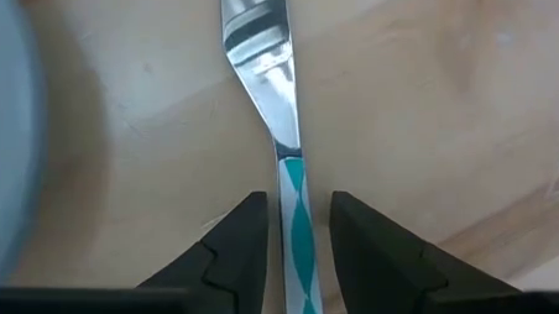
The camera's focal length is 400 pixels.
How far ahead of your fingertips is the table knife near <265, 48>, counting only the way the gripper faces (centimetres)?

Around 1.5 centimetres.

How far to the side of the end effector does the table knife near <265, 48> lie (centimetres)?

Left by 0.9 centimetres.

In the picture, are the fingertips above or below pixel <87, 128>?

Below.

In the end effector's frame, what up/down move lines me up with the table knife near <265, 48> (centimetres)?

Up by 4.0 centimetres.

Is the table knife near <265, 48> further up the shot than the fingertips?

Yes.

